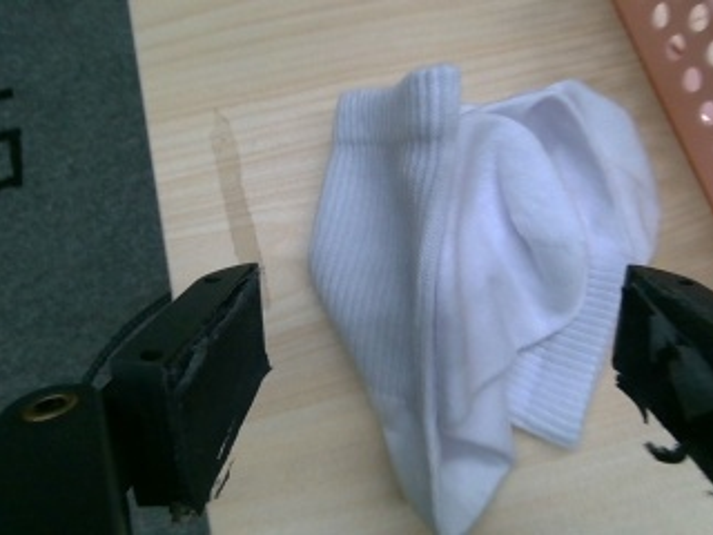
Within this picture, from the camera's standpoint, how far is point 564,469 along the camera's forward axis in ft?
0.557

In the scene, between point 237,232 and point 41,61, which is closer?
point 237,232

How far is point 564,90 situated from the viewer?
17.8 centimetres

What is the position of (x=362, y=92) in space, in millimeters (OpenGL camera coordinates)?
(3, 73, -203)

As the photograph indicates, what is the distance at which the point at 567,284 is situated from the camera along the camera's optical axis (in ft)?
0.565

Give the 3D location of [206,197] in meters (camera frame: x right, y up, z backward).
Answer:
(-0.061, 0.029, -0.205)

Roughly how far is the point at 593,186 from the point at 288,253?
0.122 metres

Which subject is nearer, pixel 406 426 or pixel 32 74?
pixel 406 426

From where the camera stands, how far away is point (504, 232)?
175 millimetres

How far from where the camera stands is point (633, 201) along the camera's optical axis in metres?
0.178

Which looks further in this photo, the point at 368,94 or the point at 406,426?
the point at 368,94

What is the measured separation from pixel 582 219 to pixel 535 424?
0.258 feet

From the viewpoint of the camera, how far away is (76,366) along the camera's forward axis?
33.97 inches

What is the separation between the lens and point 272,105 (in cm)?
21.3

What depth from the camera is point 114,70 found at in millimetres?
1000

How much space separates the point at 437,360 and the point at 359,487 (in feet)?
0.184

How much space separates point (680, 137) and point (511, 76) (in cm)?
7.5

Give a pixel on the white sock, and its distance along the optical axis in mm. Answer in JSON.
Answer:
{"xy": [484, 302], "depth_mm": 170}
